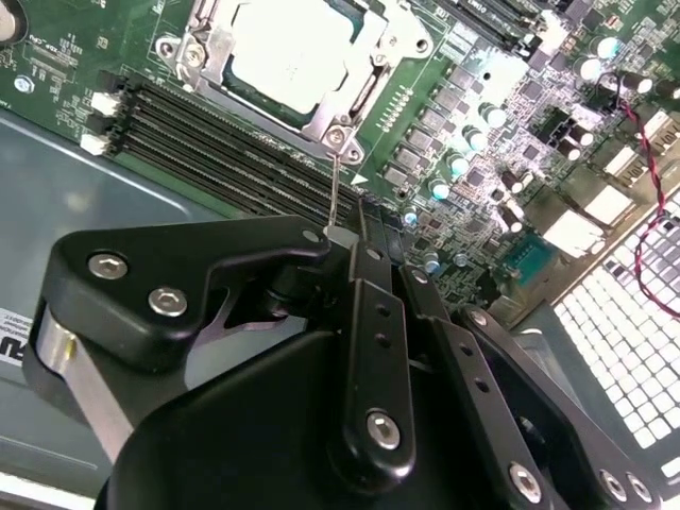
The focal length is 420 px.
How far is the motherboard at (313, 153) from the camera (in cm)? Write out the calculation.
True size ≈ 25.4 cm
Edge pixels: (90, 153), (664, 153)
Size in the image = 664 − 90 = 574 px
Depth = focal length × true size / size in the image = 420 × 25.4 / 574 = 18.6 cm
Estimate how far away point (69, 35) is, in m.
0.178
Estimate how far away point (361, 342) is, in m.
0.079
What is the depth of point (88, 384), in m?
0.068
